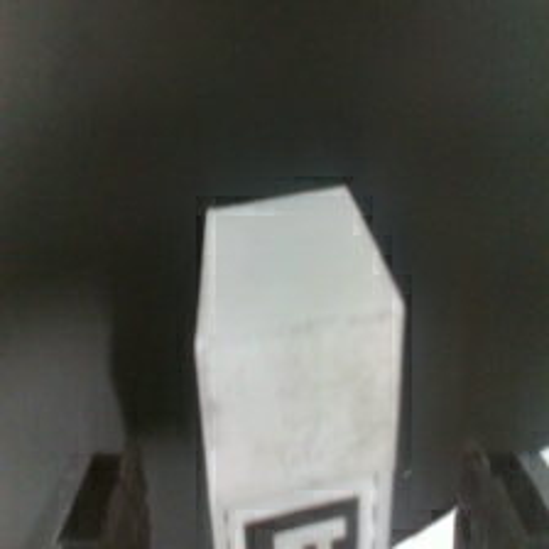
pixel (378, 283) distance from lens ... 6 cm.
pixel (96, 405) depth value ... 9 cm.
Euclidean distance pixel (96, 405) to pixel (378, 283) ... 7 cm.
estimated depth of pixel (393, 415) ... 6 cm.
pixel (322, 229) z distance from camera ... 7 cm.
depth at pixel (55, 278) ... 8 cm.
